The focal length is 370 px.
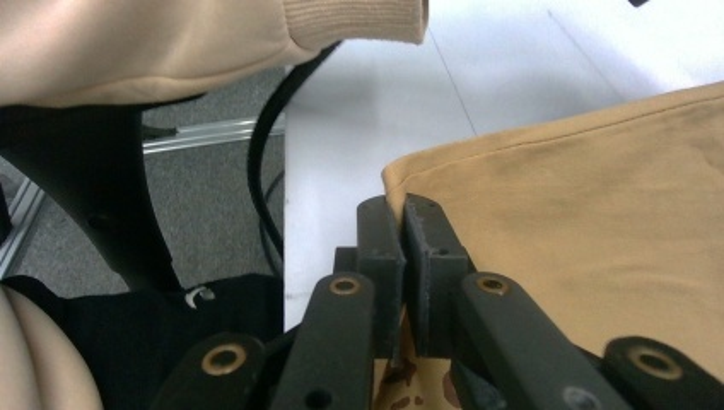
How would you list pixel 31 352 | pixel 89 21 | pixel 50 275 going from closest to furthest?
pixel 89 21 < pixel 31 352 < pixel 50 275

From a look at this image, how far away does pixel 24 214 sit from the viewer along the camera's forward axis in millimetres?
1008

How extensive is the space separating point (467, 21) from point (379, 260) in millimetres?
253

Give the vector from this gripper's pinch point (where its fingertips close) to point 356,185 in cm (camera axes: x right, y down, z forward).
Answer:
(-1.2, -1.6, 7.8)

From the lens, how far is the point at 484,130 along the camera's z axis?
209 mm

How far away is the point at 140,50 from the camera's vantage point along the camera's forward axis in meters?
0.181

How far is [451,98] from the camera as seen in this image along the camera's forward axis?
22.5 centimetres

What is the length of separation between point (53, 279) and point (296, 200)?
106.8 cm

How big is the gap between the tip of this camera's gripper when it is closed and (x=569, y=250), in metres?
0.101

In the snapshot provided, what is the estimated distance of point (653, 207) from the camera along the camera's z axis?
17.5 centimetres

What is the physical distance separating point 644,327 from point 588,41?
20.0 cm

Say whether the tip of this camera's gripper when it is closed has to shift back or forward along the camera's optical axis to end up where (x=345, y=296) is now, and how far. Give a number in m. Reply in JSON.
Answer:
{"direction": "back", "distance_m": 0.045}

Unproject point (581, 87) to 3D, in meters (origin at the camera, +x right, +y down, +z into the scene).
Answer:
(0.135, -0.071, 0.226)

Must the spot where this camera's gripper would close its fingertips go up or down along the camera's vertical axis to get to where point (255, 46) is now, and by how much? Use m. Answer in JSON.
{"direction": "up", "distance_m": 0.083}

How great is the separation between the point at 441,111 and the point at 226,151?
3.277ft

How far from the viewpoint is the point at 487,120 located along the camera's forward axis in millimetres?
213

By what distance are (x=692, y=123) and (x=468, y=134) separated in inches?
4.51

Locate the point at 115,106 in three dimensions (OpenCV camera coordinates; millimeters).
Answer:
(-146, -58, 218)

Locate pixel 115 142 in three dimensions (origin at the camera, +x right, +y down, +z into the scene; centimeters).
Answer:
(-16.3, -4.1, 24.4)

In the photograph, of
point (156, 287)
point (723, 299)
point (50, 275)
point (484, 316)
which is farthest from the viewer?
point (50, 275)

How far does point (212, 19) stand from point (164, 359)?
20.4 cm

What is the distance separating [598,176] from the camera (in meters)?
0.183

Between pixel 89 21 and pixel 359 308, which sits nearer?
pixel 359 308

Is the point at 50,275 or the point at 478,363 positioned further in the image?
the point at 50,275

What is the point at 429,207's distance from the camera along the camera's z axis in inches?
3.96

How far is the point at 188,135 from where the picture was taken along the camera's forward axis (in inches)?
43.72

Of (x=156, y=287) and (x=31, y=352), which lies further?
(x=156, y=287)
